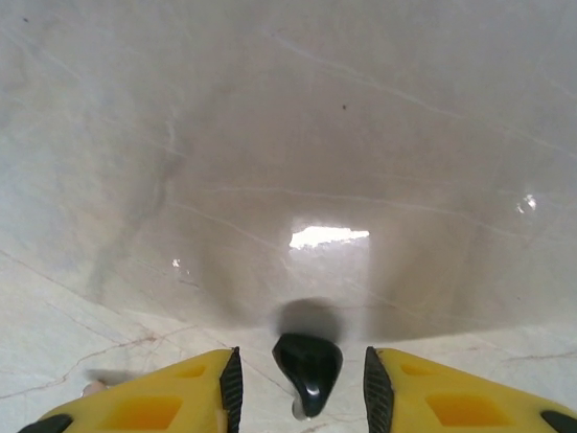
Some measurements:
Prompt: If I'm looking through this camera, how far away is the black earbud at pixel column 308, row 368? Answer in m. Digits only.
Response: 0.094

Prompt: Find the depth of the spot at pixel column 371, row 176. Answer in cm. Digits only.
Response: 7.7

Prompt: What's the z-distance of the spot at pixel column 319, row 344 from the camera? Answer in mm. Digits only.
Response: 97

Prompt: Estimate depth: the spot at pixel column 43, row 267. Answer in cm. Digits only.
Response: 9.8

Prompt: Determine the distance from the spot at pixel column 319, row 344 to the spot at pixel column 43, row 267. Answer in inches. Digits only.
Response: 2.7

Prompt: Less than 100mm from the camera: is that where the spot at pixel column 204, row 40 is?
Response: yes

